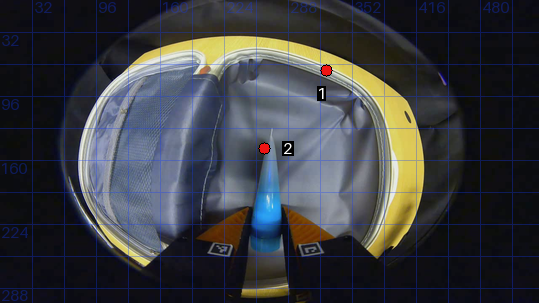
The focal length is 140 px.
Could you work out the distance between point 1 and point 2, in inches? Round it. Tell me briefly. Somewhere around 6 in.
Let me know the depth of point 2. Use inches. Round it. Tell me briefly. Close to 6 in.
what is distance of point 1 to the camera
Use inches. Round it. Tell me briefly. Somewhere near 5 in.
